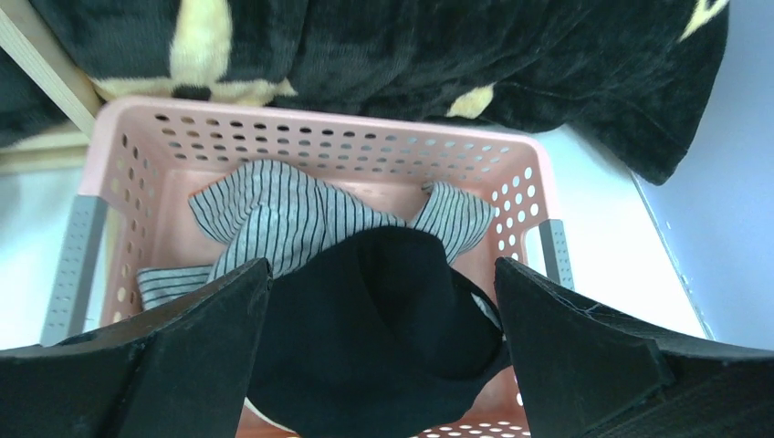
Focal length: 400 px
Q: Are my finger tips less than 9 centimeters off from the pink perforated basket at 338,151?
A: no
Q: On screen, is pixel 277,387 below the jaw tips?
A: yes
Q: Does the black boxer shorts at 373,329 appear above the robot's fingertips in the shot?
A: no
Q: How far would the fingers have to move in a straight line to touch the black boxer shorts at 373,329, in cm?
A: 7.5
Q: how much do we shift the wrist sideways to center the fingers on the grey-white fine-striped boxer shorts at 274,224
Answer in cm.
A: 6.8 left
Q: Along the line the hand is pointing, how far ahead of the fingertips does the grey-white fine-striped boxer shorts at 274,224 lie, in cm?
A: 7.4
